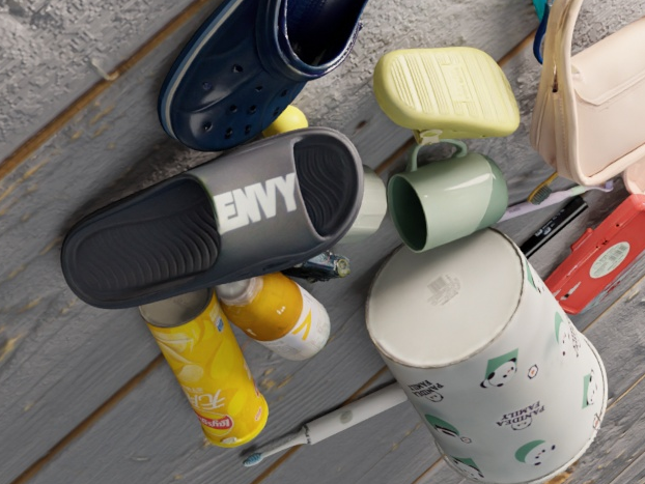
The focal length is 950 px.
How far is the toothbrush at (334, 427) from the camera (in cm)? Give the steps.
Opposite edges: (242, 464), (403, 390)
Physical size across the view ~ 21.6 cm
Size in the image = sqrt((403 - 242)**2 + (464 - 390)**2) = 177 px
Depth = focal length * physical size / size in the image = 950 * 21.6 / 177 = 115.9 cm
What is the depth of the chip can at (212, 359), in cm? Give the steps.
Opposite edges: (174, 296), (249, 441)
Physical size across the view ~ 16.2 cm
Size in the image = sqrt((249 - 174)**2 + (441 - 296)**2) = 163 px
Depth = focal length * physical size / size in the image = 950 * 16.2 / 163 = 94.4 cm
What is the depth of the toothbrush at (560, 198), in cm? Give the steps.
Opposite edges: (503, 214), (613, 182)
Physical size across the view ~ 13.8 cm
Size in the image = sqrt((613 - 503)**2 + (214 - 182)**2) = 115 px
Depth = focal length * physical size / size in the image = 950 * 13.8 / 115 = 114.0 cm
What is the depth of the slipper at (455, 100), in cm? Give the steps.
Opposite edges: (375, 99), (512, 90)
Physical size across the view ~ 13.1 cm
Size in the image = sqrt((512 - 375)**2 + (99 - 90)**2) = 137 px
Depth = focal length * physical size / size in the image = 950 * 13.1 / 137 = 90.8 cm
